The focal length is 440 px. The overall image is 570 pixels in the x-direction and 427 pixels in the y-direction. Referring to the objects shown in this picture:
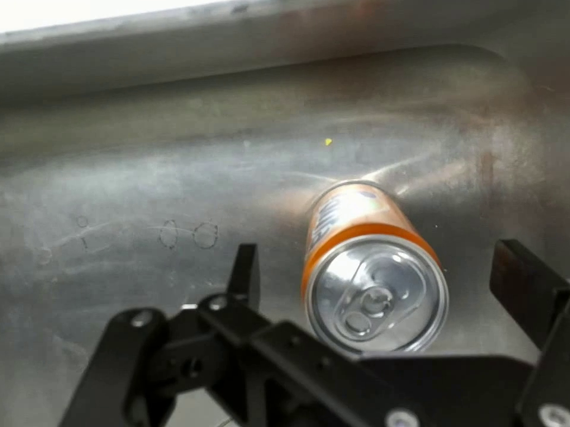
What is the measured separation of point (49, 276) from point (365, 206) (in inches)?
7.74

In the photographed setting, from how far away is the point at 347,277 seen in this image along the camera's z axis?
175 millimetres

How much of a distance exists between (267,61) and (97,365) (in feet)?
0.51

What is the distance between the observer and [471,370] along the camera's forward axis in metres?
0.09

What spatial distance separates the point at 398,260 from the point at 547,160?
0.344ft

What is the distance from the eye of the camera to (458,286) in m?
0.26

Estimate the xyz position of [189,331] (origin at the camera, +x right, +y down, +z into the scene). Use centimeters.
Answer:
(-2.5, 3.1, 11.4)

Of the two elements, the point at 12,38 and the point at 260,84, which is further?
the point at 260,84

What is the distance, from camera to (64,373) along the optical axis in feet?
0.92

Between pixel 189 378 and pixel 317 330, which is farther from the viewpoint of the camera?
pixel 317 330

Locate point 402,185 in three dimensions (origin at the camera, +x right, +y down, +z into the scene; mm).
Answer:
(67, -16, 245)

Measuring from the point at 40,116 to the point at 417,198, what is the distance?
21.4 cm

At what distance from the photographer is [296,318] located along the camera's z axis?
0.27 m

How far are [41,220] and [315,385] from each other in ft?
0.77

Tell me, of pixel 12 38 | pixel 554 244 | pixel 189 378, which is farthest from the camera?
pixel 554 244

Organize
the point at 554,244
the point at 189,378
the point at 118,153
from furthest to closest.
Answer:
1. the point at 118,153
2. the point at 554,244
3. the point at 189,378

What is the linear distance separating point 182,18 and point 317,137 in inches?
4.67

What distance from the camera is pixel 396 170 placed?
0.24 metres

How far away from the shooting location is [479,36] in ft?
0.65

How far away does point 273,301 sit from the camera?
266 mm

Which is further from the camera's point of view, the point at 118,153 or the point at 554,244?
the point at 118,153

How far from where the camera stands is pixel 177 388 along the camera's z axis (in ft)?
0.38

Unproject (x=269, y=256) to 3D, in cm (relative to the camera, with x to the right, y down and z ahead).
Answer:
(-0.9, 2.6, 25.9)
